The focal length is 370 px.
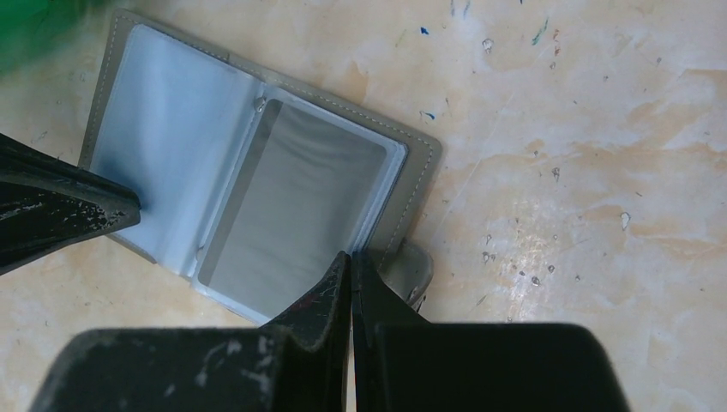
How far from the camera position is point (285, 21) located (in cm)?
16.2

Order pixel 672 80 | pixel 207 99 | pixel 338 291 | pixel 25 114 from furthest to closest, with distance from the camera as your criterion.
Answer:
pixel 25 114, pixel 207 99, pixel 672 80, pixel 338 291

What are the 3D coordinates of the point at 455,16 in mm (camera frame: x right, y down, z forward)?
(37, -77, 147)

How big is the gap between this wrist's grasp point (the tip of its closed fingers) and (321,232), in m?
0.019

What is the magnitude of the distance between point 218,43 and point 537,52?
0.137 m

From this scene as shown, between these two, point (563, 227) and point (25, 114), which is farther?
point (25, 114)

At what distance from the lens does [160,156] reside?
0.170 metres

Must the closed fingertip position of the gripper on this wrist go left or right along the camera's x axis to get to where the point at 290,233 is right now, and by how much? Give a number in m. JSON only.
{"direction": "left", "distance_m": 0.027}

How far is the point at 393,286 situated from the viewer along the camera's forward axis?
15.5 centimetres

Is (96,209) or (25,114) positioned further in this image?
(25,114)

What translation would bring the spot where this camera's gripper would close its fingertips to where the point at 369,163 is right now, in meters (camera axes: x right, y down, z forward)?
(0.006, -0.039, 0.003)

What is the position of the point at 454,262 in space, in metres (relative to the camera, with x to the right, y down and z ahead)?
(0.037, 0.022, 0.151)

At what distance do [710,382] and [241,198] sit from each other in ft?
0.637

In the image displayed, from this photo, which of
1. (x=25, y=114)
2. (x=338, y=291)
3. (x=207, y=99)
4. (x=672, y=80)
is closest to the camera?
(x=338, y=291)

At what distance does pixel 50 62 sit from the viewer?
7.37 inches

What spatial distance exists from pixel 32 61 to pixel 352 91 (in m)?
0.172

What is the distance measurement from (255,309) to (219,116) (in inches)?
3.40

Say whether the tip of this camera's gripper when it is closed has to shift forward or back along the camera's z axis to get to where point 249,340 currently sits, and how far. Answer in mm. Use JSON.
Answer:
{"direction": "back", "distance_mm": 116}

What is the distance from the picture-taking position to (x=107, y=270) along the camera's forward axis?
7.28 inches

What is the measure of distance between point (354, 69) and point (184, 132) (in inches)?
3.20

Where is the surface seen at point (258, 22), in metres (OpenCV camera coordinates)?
(-0.047, -0.083, 0.164)

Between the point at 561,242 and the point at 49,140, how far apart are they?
0.815 feet

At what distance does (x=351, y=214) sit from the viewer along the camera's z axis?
0.503ft

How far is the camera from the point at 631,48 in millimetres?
135

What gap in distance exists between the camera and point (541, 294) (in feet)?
0.474

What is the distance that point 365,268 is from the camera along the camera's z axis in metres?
0.121

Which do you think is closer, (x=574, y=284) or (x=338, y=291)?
(x=338, y=291)
